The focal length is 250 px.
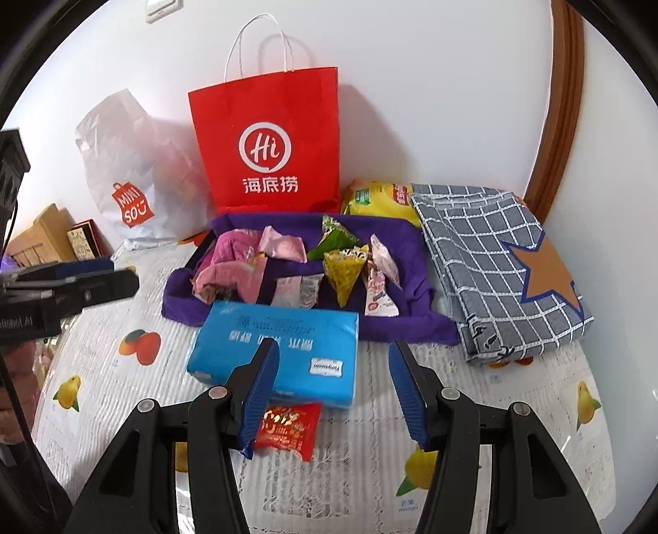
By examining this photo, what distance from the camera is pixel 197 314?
10.99 inches

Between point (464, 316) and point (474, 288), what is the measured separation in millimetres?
36

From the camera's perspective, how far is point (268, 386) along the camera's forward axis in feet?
0.301

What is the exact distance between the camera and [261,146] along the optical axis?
0.334 metres

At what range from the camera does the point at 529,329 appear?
250 millimetres

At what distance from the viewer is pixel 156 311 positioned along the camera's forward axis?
1.016 ft

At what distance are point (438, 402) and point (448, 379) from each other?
8.01 inches

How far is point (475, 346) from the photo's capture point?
9.22 inches

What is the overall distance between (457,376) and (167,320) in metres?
0.378

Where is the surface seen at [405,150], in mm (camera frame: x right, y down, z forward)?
(139, -251, 435)

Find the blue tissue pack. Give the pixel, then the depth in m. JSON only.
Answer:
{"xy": [302, 366], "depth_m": 0.200}

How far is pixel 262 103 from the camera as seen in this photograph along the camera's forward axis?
28.1 cm

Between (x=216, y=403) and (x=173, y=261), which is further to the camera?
(x=173, y=261)

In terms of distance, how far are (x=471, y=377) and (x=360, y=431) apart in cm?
13.7

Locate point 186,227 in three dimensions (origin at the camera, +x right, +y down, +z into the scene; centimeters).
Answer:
(-28.1, -9.9, 41.6)

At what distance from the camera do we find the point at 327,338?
0.717 feet

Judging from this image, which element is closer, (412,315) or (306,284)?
(412,315)

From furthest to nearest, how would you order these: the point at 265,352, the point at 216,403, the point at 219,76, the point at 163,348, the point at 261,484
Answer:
the point at 219,76, the point at 163,348, the point at 261,484, the point at 265,352, the point at 216,403

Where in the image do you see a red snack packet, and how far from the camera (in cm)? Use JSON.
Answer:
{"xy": [288, 429], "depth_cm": 18.5}
